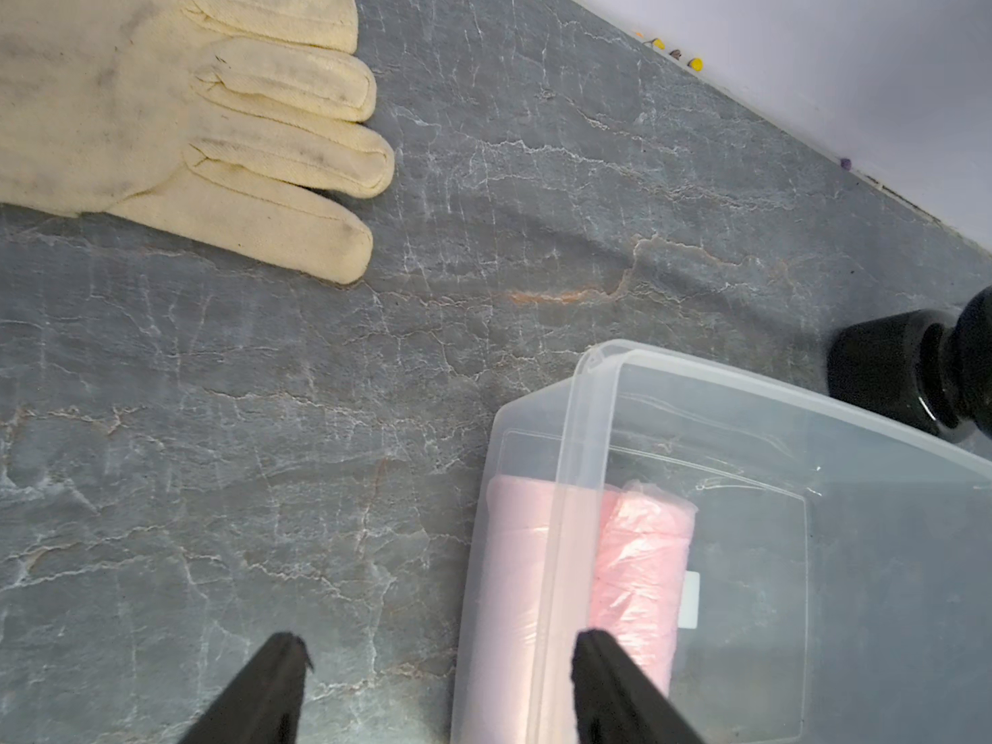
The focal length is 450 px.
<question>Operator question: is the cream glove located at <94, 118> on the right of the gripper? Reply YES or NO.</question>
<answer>NO</answer>
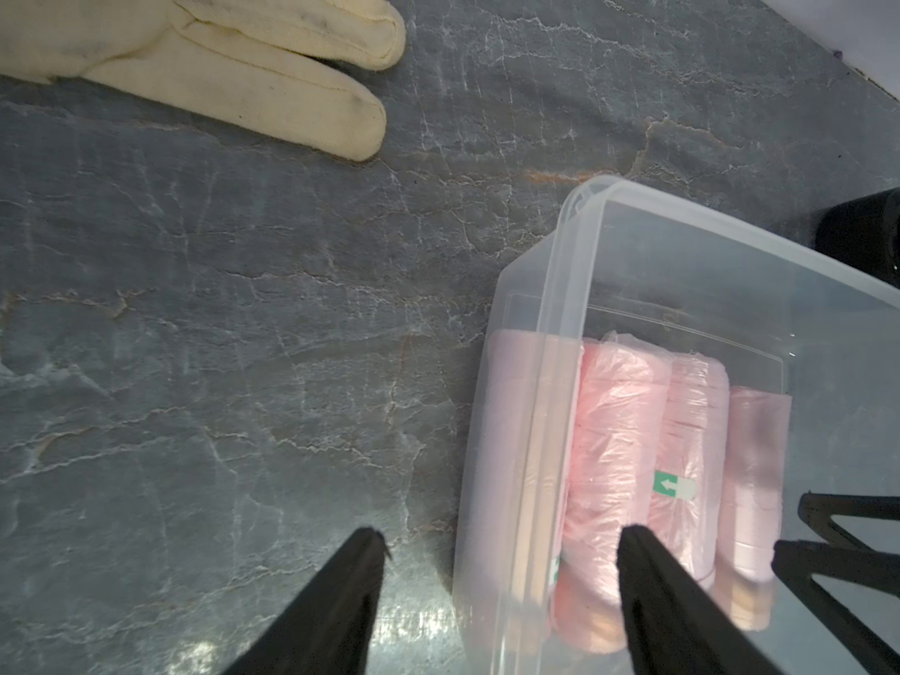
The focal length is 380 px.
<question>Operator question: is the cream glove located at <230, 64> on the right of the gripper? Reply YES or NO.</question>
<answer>NO</answer>
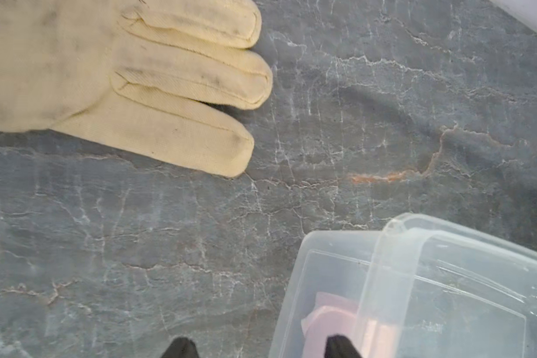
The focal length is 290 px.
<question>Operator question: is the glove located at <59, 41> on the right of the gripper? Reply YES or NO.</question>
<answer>NO</answer>
